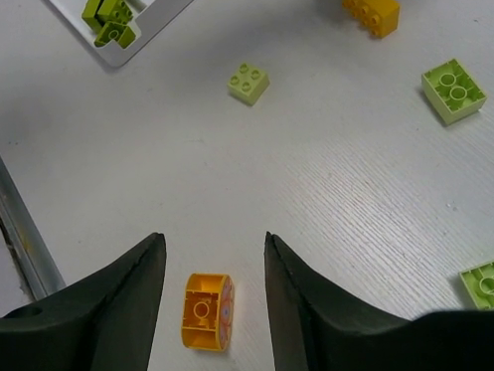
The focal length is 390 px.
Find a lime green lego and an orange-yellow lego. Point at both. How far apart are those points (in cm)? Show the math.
Lime green lego: pixel (454, 94), depth ≈ 34.2 cm
Orange-yellow lego: pixel (371, 5), depth ≈ 37.1 cm
Offset in the image plane ≈ 11.3 cm
Depth offset = 37.1 - 34.2 = 2.9 cm
Total distance = √(offset in the image plane² + depth offset²) = √(11.3² + 2.9²) = 11.7 cm
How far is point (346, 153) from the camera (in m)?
0.367
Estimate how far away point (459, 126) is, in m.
0.345
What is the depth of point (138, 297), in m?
0.105
